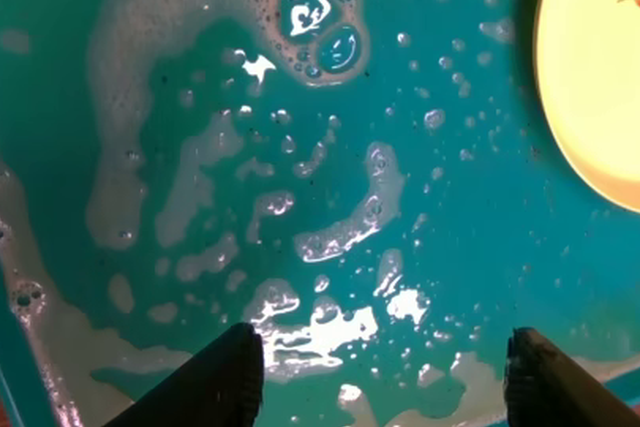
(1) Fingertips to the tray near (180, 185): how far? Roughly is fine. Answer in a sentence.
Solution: The tray is 15 cm away.
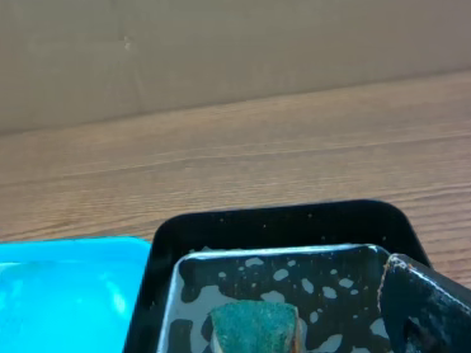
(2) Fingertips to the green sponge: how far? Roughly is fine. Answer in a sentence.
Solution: The green sponge is 18 cm away.
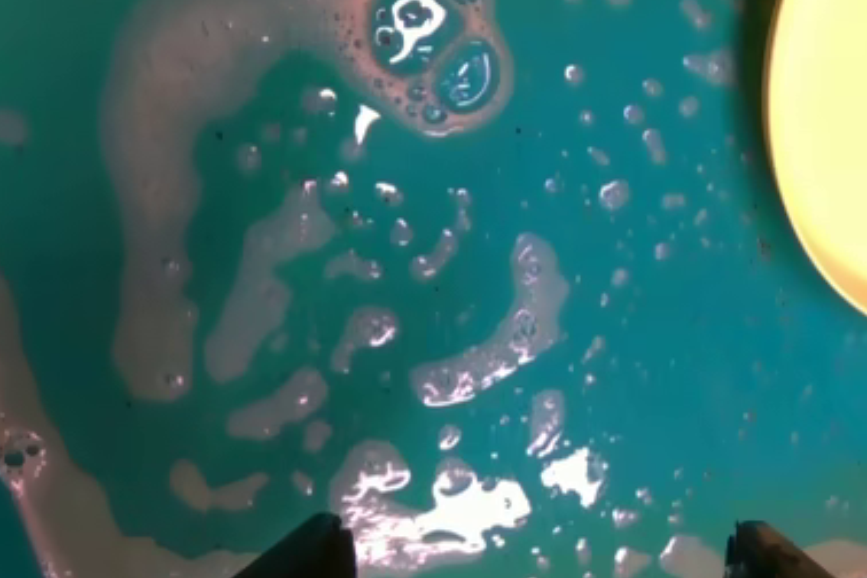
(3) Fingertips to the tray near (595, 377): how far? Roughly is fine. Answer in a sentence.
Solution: The tray is 16 cm away.
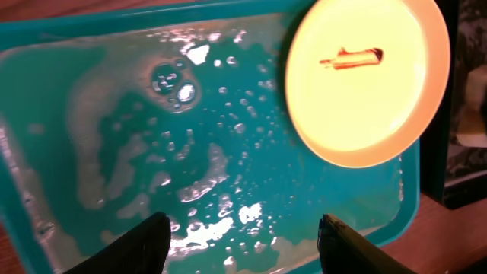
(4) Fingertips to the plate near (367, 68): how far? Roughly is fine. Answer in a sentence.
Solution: The plate is 24 cm away.
